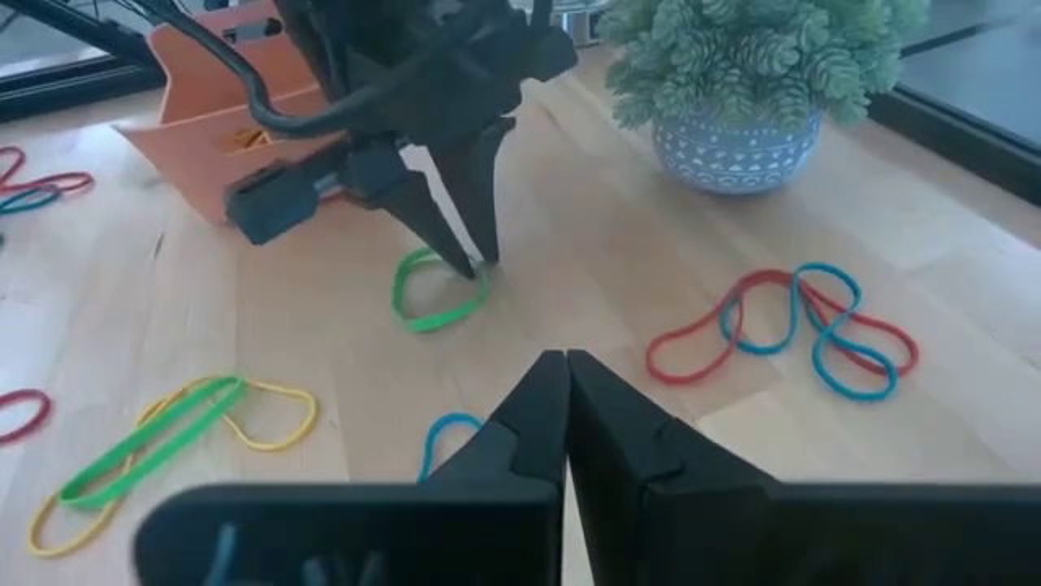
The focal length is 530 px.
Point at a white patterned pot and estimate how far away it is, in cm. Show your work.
Pixel: (732, 160)
Edge pixels: (657, 153), (809, 153)
Apparent span = 809 - 657 = 152 px
Real span ≈ 8.2 cm
Depth = focal length * real span / apparent span = 530 * 8.2 / 152 = 28.6 cm
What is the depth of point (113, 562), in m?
0.201
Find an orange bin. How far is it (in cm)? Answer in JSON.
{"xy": [207, 145], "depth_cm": 29.8}
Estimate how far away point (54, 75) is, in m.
0.530
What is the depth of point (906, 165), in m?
0.330
